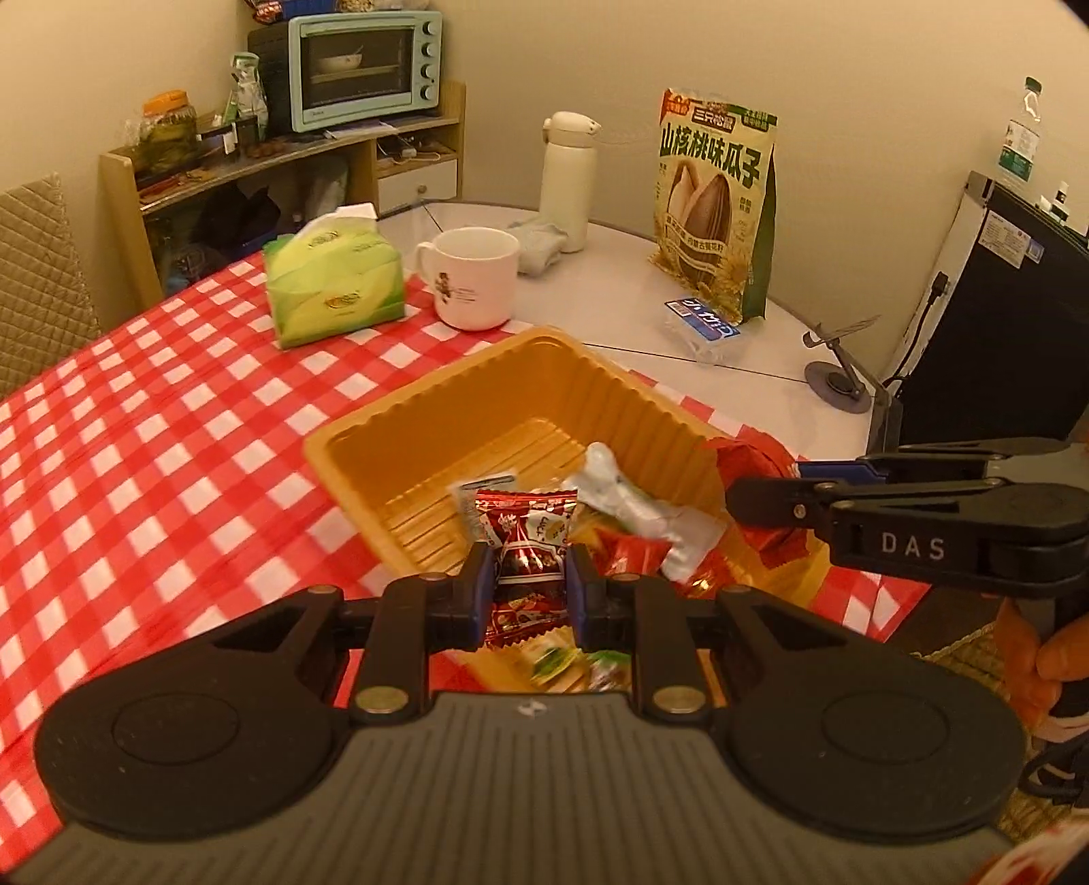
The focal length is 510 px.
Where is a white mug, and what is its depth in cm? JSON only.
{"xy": [470, 265], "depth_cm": 43.8}
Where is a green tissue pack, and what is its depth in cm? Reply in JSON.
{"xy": [334, 278], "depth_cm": 43.5}
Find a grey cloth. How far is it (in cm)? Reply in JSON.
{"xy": [542, 241], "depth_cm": 59.7}
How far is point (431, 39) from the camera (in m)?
1.037
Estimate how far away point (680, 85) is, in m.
0.847
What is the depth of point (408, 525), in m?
0.325
